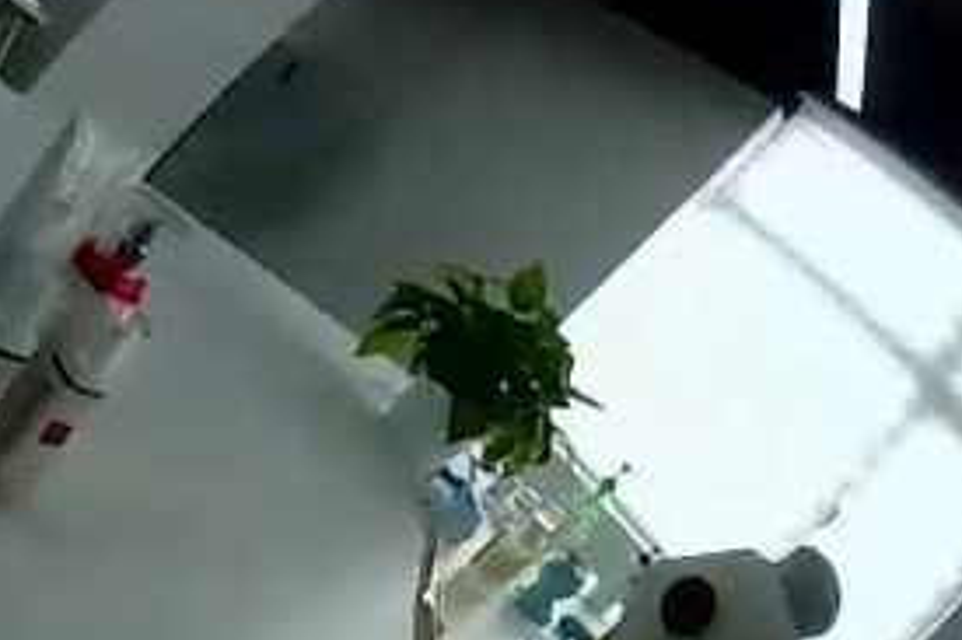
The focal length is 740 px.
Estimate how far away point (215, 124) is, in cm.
358.5
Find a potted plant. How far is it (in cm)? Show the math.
Pixel: (481, 333)
Edge pixels: (426, 284), (554, 412)
Apparent size = sqrt((554 - 426)^2 + (412 - 284)^2) = 181 px
Actual size: about 30.2 cm
Depth = focal length * actual size / apparent size = 740 * 30.2 / 181 = 123.5 cm
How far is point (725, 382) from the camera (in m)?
2.434
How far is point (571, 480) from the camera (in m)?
2.521
